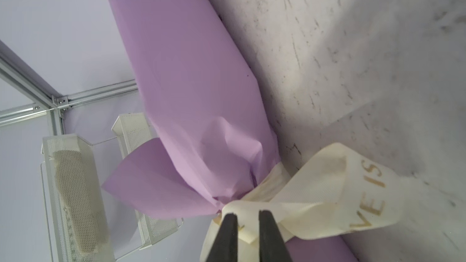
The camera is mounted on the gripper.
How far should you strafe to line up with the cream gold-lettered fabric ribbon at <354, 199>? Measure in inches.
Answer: right 1.9
